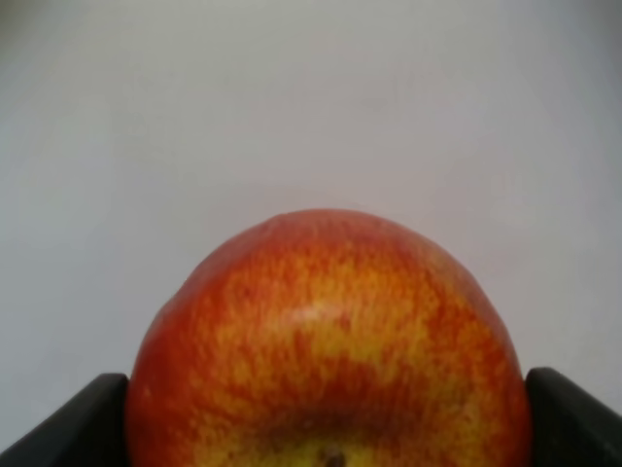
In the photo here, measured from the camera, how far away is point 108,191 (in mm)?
164

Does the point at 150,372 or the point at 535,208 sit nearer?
the point at 150,372

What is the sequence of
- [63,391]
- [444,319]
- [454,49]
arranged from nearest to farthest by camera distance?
[444,319] < [454,49] < [63,391]

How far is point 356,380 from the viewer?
95 millimetres

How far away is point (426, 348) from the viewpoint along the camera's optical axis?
0.314 feet

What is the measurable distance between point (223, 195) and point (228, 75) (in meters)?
0.031

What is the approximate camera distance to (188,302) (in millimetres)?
105

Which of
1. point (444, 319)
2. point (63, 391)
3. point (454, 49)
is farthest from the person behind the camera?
point (63, 391)

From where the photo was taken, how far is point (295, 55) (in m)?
0.149

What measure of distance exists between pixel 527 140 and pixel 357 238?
0.221 feet

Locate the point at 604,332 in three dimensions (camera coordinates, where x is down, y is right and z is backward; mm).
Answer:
(26, 79, -162)

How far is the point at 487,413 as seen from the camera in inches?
3.88

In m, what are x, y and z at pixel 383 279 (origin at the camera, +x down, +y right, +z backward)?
(0.007, 0.012, -0.099)

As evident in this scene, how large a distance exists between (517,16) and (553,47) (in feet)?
0.038

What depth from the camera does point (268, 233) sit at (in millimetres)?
113

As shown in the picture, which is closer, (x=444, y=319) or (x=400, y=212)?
(x=444, y=319)

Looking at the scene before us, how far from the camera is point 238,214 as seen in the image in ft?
0.529

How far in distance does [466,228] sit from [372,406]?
0.242ft

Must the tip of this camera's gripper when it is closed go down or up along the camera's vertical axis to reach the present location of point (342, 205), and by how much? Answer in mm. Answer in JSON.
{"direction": "up", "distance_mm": 38}

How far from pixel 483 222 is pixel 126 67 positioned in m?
0.101

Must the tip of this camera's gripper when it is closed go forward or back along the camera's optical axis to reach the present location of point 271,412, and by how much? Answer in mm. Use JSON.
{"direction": "back", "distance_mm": 24}

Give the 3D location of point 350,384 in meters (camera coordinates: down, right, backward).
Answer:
(0.024, 0.006, -0.095)

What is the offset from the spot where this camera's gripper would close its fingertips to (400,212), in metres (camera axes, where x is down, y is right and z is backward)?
(-0.036, 0.021, -0.037)

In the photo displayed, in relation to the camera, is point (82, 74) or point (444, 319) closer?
point (444, 319)

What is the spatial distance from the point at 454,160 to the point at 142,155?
0.271 ft

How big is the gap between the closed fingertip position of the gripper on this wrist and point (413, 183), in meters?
0.060

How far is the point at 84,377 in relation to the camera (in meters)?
0.181
